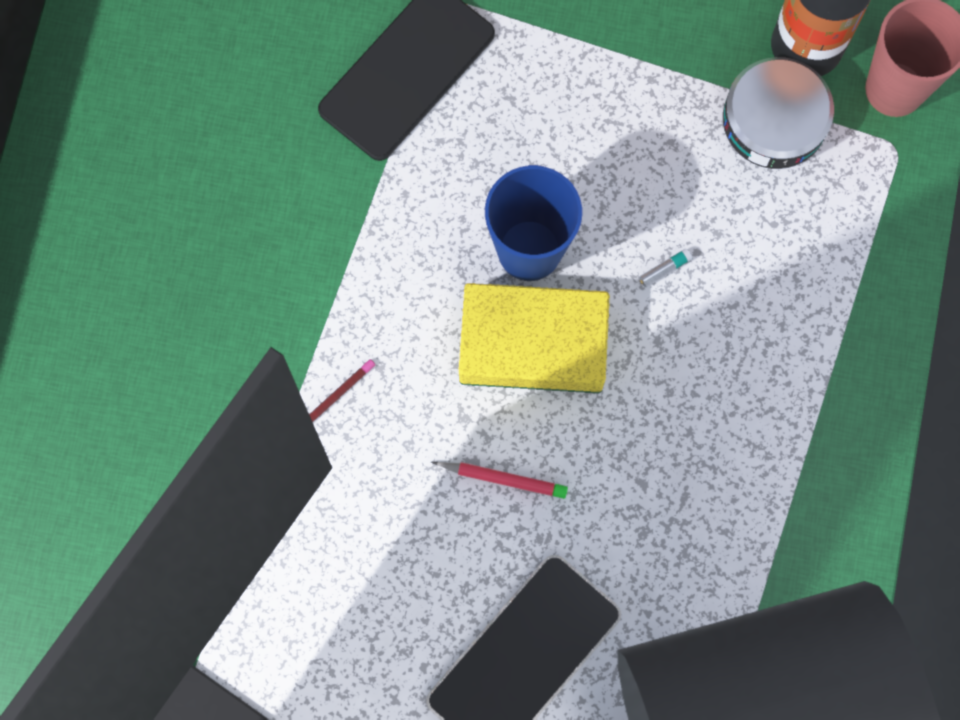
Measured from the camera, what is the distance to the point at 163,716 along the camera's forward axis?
1.38 m

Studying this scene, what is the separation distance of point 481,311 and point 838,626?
666mm

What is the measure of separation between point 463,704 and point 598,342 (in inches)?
11.47

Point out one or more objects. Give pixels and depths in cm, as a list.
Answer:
- phone (405,74): 149.4 cm
- battery (665,267): 145.6 cm

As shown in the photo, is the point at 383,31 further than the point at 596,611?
Yes

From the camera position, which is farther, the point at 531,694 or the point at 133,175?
the point at 133,175

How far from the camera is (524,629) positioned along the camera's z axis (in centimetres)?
139.3

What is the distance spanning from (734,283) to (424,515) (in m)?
0.31

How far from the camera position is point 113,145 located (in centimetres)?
148.9

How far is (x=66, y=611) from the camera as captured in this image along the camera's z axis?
4.607 ft

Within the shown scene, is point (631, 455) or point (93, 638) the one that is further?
point (631, 455)

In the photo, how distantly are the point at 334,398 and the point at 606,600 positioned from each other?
0.26 m

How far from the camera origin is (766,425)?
1438 mm

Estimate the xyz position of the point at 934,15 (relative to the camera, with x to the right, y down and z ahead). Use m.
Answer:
(0.350, -0.265, 1.424)

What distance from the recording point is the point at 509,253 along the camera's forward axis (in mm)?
1368

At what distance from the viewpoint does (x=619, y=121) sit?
1494 millimetres

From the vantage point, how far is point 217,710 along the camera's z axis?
4.518 feet

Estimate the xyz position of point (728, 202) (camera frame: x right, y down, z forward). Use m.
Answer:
(0.199, -0.126, 1.479)
